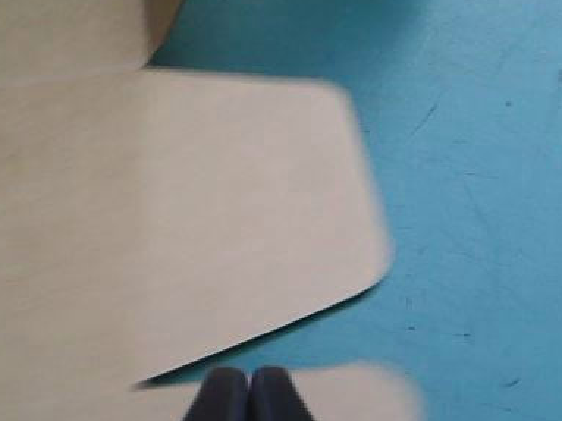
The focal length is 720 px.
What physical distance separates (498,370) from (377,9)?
230 mm

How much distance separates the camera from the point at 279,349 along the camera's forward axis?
0.271 meters

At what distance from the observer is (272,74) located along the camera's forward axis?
1.242 ft

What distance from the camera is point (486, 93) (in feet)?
1.223

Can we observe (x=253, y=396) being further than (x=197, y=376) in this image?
No

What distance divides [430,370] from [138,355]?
10.7 centimetres

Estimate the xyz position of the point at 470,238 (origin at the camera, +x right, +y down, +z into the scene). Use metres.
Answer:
(0.079, 0.012, 0.309)

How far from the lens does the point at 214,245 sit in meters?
0.301

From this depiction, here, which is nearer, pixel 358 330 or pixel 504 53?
pixel 358 330

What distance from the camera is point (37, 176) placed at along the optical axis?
32.6 cm

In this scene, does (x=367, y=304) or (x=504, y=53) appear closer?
(x=367, y=304)

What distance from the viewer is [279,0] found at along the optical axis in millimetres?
422

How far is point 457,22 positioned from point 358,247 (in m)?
0.175

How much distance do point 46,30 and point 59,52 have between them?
2.2cm

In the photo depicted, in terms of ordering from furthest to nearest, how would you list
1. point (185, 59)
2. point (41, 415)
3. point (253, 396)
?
point (185, 59), point (41, 415), point (253, 396)

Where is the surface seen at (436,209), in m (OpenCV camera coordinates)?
(0.067, -0.001, 0.320)

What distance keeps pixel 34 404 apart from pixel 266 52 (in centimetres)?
22.2

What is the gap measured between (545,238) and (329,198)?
0.090m

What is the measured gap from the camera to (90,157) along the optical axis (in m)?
0.333

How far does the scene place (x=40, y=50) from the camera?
0.385 m

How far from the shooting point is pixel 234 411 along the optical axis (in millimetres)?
99

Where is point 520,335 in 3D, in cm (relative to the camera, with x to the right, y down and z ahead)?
(8.9, 4.7, 27.7)

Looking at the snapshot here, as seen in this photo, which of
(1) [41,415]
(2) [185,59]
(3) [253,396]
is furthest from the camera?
(2) [185,59]
